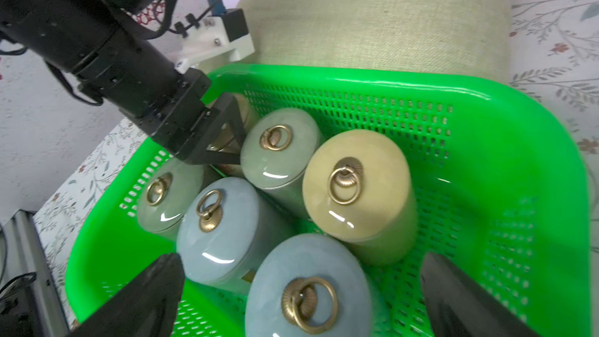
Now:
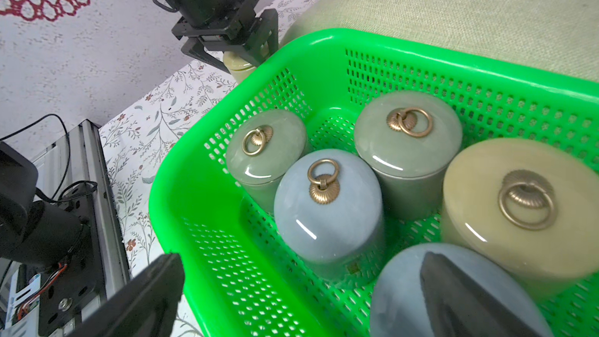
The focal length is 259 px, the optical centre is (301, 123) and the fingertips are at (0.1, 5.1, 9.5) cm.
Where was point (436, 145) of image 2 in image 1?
[296, 152]
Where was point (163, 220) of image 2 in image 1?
[78, 291]
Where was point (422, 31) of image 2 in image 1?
[288, 54]
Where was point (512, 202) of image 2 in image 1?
[337, 186]
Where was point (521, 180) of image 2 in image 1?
[340, 167]
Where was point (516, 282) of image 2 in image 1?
[344, 249]
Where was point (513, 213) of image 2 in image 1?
[338, 194]
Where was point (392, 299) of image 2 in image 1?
[259, 296]
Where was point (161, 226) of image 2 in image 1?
[77, 297]
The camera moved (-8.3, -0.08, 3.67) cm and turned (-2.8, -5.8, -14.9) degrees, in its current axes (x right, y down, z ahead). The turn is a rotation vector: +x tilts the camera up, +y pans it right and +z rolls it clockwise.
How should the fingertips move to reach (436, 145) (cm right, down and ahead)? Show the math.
In image 1: (296, 152)
Lens distortion: small
Corrected for the turn = (296, 152) rotated by (2.8, 5.8, 14.9) degrees = (316, 141)
Shift in x = 316 - 436 = -120 px
Pixels from centre = 316 - 301 = 15 px
Depth = (focal length * move right - pixels from centre * move ahead) / shift = (259 * (-8.3) - 15 * 3.67) / (-120) = (-2149.7 - 55.05) / (-120) = -2204.75 / (-120) = 18.4 cm
Right of the camera = (x - centre x) * depth / focal length = (436 - 301) * 18.4 / 259 = 9.6 cm
Down from the camera = (y - centre y) * depth / focal length = (145 - 123) * 18.4 / 259 = 1.6 cm
From the fingertips = (right, down, depth) - fingertips = (9.6, 1.6, 18.4) - (0.1, 5.1, 9.5) = (9.5, -3.5, 8.9) cm
Is that point where the fingertips would close? no
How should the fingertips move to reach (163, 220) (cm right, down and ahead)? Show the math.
In image 1: (78, 291)
Lens distortion: small
Corrected for the turn = (78, 291) rotated by (2.8, 5.8, 14.9) degrees = (95, 209)
Shift in x = 95 - 163 = -68 px
Pixels from centre = 95 - 301 = -206 px
Depth = (focal length * move right - pixels from centre * move ahead) / shift = (259 * (-8.3) - (-206) * 3.67) / (-68) = (-2149.7 - (-756.02)) / (-68) = -1393.68 / (-68) = 20.5 cm
Right of the camera ≈ -11.0 cm
Down from the camera ≈ 7.2 cm
From the fingertips = (right, down, depth) - fingertips = (-11.0, 7.2, 20.5) - (0.1, 5.1, 9.5) = (-11.1, 2.1, 11.0) cm
Is that point where the fingertips would close? no
